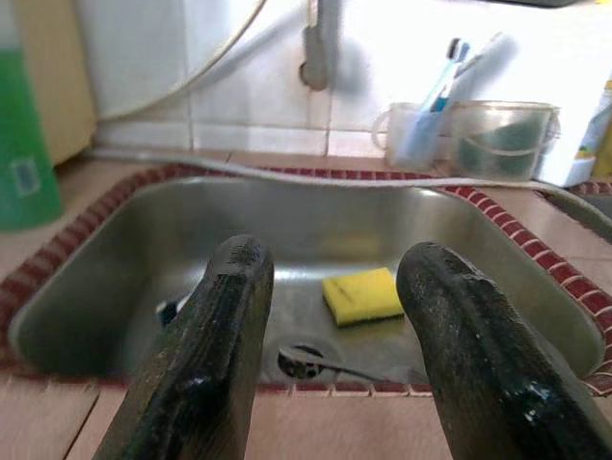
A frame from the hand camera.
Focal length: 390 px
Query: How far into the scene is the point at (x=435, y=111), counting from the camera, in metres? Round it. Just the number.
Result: 0.48
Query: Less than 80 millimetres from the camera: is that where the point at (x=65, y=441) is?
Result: No
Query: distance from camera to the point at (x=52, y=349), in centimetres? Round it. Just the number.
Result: 26
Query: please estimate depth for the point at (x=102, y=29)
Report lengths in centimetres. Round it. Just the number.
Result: 48
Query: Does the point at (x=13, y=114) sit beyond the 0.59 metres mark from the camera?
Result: No
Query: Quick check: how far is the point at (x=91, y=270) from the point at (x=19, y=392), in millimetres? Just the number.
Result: 164
